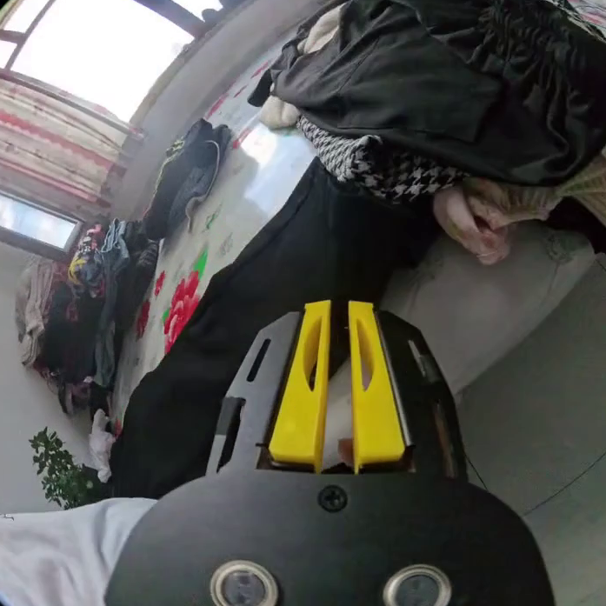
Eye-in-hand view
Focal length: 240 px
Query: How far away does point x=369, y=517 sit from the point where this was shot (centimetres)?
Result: 3.8 cm
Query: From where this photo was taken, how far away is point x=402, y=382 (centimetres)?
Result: 7.3 cm
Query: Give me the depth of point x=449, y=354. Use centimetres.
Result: 15.4 cm
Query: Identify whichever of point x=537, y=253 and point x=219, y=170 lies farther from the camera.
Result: Point x=219, y=170
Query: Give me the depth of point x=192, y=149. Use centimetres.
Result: 53.4 cm
